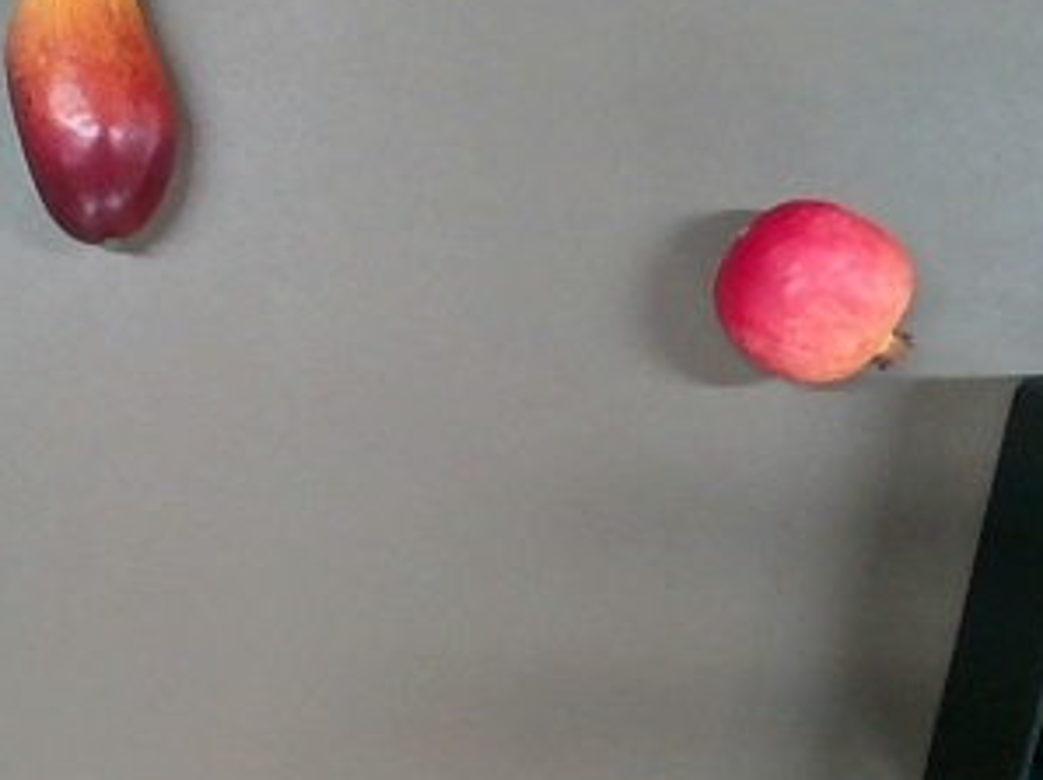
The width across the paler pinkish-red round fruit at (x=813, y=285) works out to 0.079 m.
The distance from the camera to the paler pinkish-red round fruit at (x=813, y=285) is 0.551 m.
